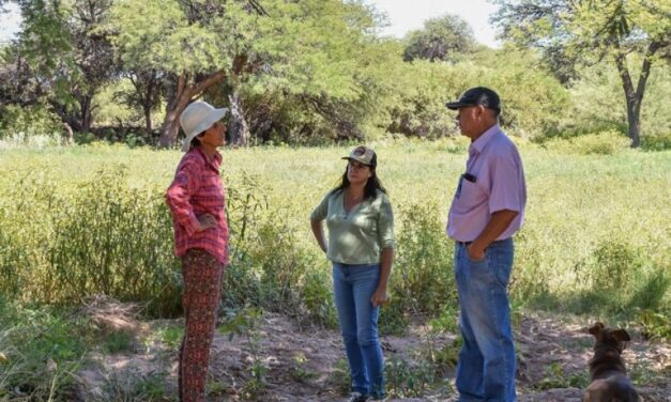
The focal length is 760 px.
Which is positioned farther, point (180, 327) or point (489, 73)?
point (489, 73)

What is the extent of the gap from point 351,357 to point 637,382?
77.7 inches

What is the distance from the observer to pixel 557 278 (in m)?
8.02

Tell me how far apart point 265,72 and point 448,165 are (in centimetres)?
1220

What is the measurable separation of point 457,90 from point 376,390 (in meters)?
37.0

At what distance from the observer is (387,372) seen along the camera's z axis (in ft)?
16.6

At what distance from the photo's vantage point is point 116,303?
6289 millimetres

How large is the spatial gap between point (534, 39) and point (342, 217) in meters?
25.4

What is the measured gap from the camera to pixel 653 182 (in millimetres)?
15266

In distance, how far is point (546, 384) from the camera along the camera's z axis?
5.32 m

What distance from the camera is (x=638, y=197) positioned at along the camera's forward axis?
13.1m

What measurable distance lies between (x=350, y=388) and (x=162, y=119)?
136 ft

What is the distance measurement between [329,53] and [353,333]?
2723cm

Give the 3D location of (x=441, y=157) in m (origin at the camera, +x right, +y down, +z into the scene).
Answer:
(3.25, -1.33, 23.14)

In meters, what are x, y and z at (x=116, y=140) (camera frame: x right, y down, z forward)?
(-9.57, -2.64, 32.94)

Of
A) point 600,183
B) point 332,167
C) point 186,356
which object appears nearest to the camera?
point 186,356

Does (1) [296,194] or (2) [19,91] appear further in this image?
(2) [19,91]

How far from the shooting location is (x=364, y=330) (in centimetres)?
444

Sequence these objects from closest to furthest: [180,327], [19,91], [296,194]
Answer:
[180,327] → [296,194] → [19,91]

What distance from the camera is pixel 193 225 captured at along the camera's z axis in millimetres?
3701

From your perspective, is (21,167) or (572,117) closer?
(21,167)

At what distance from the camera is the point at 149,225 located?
21.9 ft

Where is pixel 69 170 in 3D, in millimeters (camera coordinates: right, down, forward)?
(-5597, -641, 15867)
